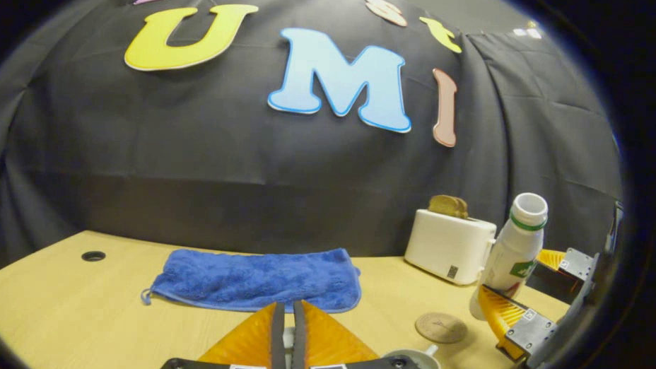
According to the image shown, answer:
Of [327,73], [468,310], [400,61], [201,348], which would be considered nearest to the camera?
[201,348]

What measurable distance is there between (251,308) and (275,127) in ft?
1.424

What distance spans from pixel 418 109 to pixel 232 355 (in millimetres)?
755

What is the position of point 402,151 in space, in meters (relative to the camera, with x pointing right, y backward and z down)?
(0.216, -0.630, -0.109)

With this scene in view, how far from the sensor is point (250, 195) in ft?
1.677

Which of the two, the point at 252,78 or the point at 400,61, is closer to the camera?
the point at 252,78

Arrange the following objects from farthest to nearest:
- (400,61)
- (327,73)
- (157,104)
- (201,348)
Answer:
1. (400,61)
2. (327,73)
3. (157,104)
4. (201,348)

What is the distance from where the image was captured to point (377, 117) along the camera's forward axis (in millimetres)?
591

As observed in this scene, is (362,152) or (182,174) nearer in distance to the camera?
(182,174)

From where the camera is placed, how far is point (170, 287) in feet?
0.809

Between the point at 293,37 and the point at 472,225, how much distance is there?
0.716m

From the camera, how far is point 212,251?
48.6 cm

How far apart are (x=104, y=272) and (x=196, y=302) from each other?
21.5 centimetres

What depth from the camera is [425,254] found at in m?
0.559

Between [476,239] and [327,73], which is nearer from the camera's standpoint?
[476,239]

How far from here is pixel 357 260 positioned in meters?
0.600

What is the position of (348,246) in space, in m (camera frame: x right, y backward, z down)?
(0.061, -0.611, 0.192)

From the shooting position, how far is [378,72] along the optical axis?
23.38 inches

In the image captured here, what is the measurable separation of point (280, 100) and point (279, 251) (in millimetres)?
429

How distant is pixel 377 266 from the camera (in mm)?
570

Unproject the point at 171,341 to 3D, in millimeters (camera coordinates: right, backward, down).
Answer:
(-173, -155, 204)

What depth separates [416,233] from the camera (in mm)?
611

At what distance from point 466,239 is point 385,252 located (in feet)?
0.889
